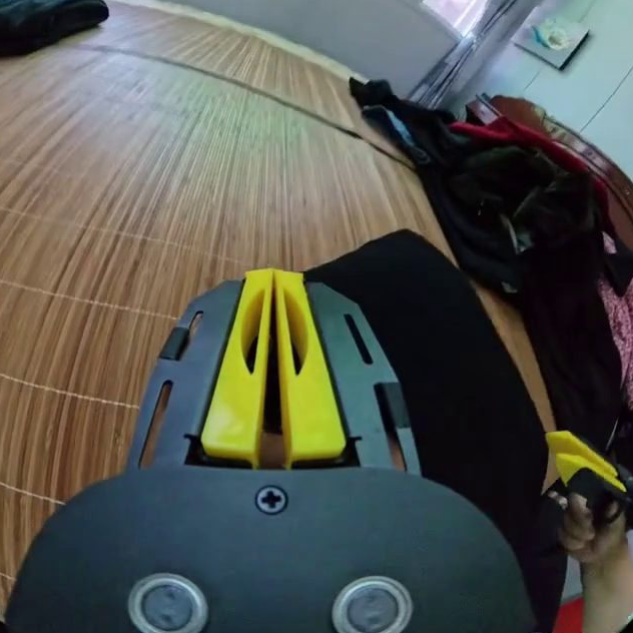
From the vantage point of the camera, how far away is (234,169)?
297 millimetres

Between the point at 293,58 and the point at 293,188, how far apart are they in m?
0.846

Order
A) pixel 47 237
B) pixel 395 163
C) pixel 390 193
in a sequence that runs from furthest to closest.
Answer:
pixel 395 163
pixel 390 193
pixel 47 237

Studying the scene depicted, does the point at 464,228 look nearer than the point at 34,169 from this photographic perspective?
No

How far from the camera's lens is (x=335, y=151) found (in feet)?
1.489

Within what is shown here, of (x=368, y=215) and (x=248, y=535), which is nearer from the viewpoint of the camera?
(x=248, y=535)

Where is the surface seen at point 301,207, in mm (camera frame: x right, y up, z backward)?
(-16, 131, -327)

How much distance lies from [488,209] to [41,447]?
0.820 m

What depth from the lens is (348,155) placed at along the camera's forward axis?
1.552ft

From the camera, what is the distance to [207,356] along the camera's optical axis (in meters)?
0.080

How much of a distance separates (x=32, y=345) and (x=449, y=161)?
0.843 metres

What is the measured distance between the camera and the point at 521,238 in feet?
1.915

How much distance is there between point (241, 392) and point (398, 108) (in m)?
0.871

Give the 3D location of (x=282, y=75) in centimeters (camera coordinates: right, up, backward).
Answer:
(-6.6, 62.8, -56.8)

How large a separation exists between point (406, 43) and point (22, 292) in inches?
98.41

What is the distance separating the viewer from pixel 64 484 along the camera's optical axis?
105mm

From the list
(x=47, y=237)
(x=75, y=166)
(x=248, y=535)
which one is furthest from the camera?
(x=75, y=166)

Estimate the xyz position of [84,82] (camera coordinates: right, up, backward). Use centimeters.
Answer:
(-33.8, 34.6, -23.0)

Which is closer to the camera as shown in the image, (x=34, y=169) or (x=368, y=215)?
(x=34, y=169)

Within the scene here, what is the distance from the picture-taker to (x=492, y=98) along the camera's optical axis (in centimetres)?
144.4

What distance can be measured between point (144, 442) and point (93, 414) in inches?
4.69

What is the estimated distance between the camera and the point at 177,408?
0.217ft

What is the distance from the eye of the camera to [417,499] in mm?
53
